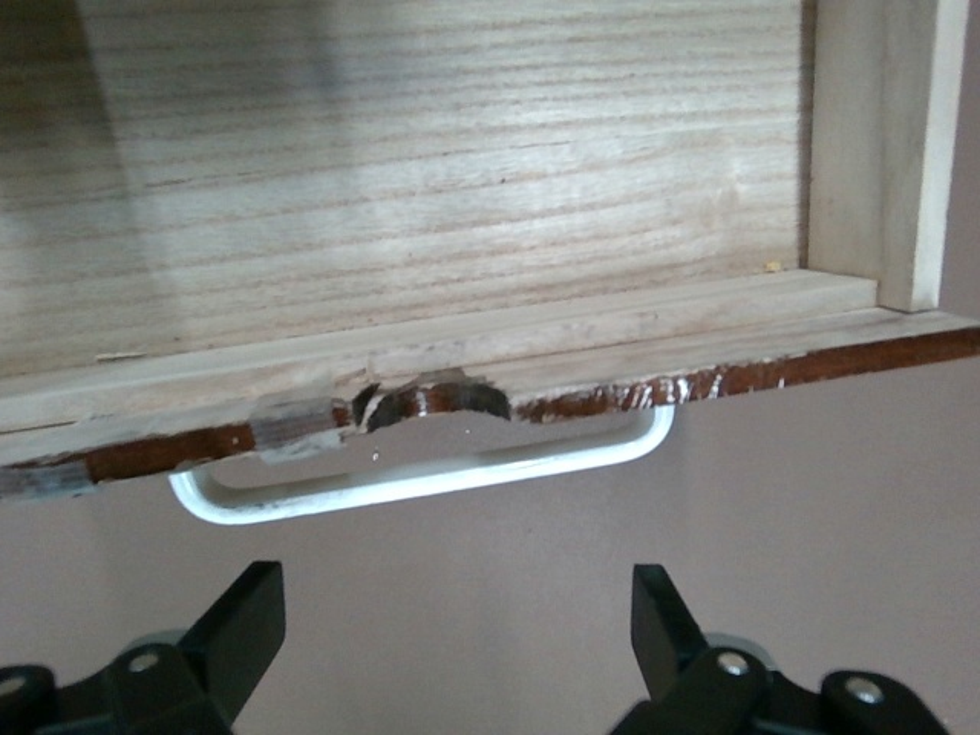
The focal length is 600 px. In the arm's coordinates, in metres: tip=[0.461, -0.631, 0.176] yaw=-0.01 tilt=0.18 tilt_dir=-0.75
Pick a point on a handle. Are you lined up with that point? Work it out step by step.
Handle: pixel (212, 501)
Spot straight below the gripper: (434, 418)
Offset right in the image ≈ -0.075 m
Offset up in the image ≈ 0.018 m, after correcting for the viewing angle (in raw pixels, the point is below the landing spot)
Image right, in the arm's axes = (cos(yaw), sin(yaw)) = (cos(-0.01), sin(-0.01)) = (1.000, -0.010)
Image up, in the arm's axes = (-sin(yaw), cos(yaw)) = (0.010, 1.000)
Move = offset right × image right + offset up × image up = -0.075 × (1.000, -0.010) + 0.018 × (0.010, 1.000) = (-0.075, 0.019) m
Goal = tip + move = (0.461, -0.631) + (-0.075, 0.019) = (0.386, -0.612) m
Distance to move = √((-0.075)² + 0.019²) = 0.077 m
Lined up (within 0.02 m)? 0.077 ≥ 0.02, so no
